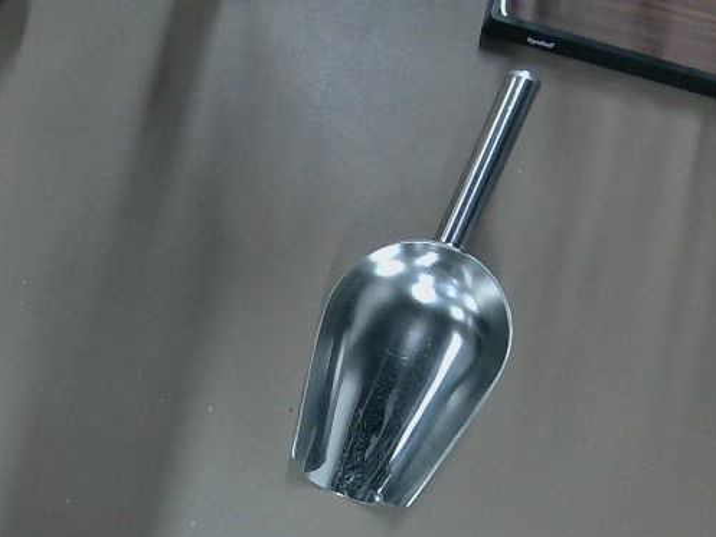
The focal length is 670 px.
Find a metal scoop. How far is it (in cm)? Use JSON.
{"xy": [414, 339], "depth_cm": 35.6}
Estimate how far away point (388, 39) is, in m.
0.39
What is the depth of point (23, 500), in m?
0.37
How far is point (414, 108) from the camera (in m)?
0.39
